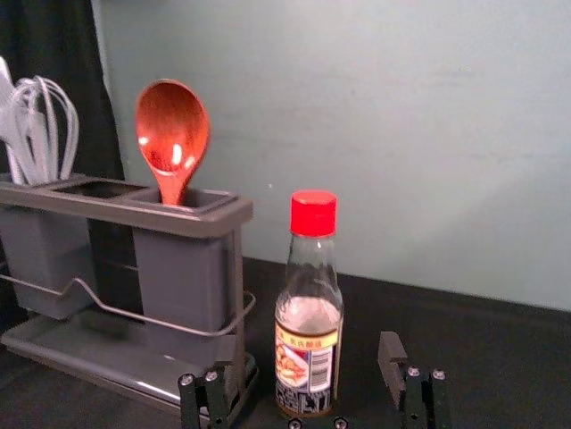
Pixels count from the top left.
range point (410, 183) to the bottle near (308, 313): 57.1cm.
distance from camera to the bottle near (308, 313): 22.4cm.
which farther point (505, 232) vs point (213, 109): Point (213, 109).
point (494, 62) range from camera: 61.4cm.
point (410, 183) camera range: 72.4cm.
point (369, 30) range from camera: 66.4cm.
